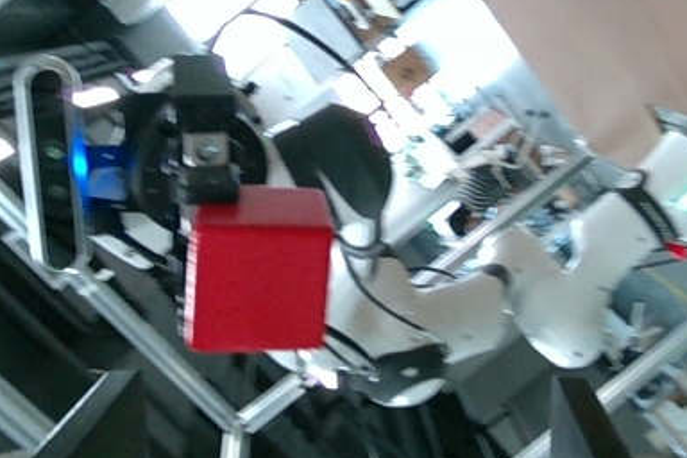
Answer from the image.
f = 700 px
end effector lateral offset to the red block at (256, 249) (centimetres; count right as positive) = -3.7
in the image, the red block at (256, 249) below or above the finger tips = above
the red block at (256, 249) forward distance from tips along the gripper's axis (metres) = 0.071
